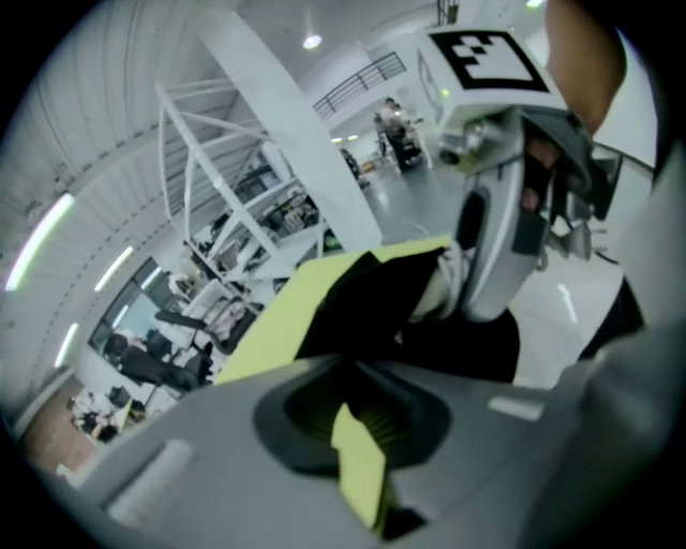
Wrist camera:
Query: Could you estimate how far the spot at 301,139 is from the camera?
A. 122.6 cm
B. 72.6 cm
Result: B. 72.6 cm
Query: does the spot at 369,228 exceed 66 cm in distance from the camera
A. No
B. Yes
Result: B. Yes
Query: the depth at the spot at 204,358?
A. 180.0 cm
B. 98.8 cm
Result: B. 98.8 cm
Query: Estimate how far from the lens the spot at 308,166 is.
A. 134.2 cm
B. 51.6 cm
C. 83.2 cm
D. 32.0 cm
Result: C. 83.2 cm
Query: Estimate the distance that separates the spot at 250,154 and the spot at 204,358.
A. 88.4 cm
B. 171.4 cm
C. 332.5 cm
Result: B. 171.4 cm
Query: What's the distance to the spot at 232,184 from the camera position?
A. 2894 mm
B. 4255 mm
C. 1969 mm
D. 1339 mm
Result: D. 1339 mm
